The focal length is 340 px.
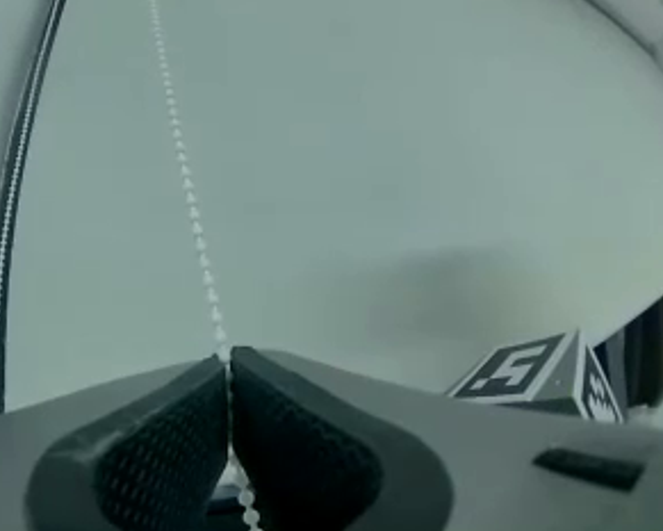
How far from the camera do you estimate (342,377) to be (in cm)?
9.6

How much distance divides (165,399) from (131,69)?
1.112 ft

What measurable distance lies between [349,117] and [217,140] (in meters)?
0.16

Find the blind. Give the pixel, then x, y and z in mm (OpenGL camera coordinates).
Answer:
(449, 112), at (176, 205, -465)

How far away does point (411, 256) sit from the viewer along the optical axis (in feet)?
1.21

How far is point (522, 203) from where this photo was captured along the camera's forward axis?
19.13 inches

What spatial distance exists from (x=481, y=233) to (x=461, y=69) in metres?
0.29

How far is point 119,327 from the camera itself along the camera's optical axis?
22.9 centimetres

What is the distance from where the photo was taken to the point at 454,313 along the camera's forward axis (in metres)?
0.38

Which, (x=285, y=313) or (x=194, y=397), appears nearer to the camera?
(x=194, y=397)

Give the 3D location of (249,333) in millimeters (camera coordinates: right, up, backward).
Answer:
(-64, -57, -276)

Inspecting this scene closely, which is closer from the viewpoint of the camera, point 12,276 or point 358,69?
point 12,276

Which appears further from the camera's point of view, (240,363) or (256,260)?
(256,260)

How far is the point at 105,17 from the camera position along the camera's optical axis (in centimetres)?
26.2

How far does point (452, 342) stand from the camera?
1.215 ft

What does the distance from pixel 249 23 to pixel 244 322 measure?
1.152ft

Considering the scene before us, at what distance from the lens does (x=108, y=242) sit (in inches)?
9.22

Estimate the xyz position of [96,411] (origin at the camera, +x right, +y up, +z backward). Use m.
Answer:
(-0.050, -0.036, -0.065)

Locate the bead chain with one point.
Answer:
(194, 210)
